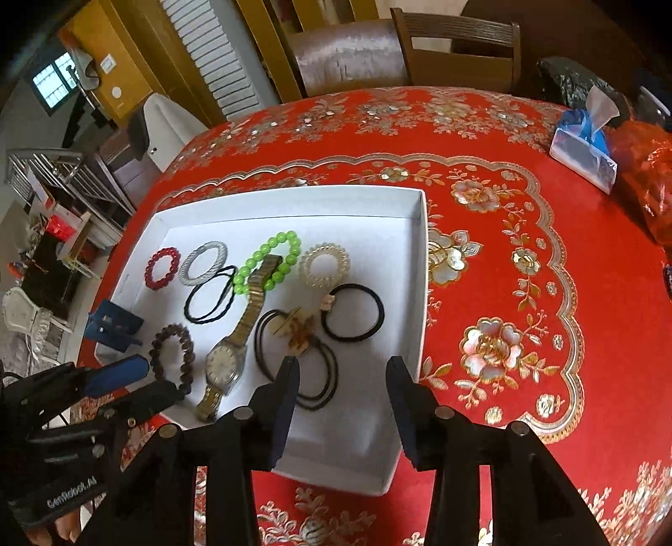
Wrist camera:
The ornament seen at (294, 332) appears at a camera distance of 7 inches.
Pixel (330, 329) appears at a camera distance of 7 inches.
Pixel (450, 314) appears at a camera distance of 7 inches.
The white tray seen at (294, 202) appears at a camera distance of 9 inches.
The gold watch seen at (225, 366) appears at a camera distance of 7 inches.
Pixel (128, 336) appears at a camera distance of 8 inches.
The distance from the camera to pixel (185, 374) is 7 inches.
